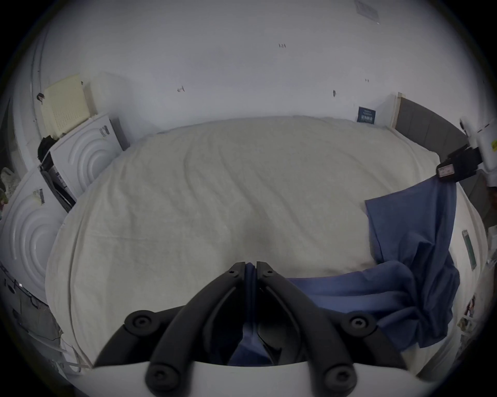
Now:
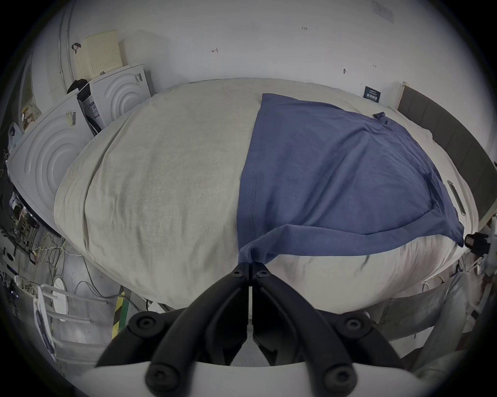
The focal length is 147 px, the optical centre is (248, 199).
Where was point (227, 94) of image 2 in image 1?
[183, 183]
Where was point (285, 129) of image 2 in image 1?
hidden
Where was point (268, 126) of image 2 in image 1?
hidden
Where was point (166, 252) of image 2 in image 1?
out of view
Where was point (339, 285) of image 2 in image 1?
out of view
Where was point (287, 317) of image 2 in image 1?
on the gripper
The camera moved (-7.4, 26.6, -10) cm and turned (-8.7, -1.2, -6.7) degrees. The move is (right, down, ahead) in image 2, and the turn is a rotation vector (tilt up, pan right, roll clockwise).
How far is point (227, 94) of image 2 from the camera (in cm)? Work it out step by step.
Same point in image 1: (183, 183)
Lens distortion: too large to triangulate
Depth ≈ 44.5 cm
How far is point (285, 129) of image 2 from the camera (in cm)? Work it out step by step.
Same point in image 1: hidden, so can't triangulate
Depth ≈ 27.4 cm
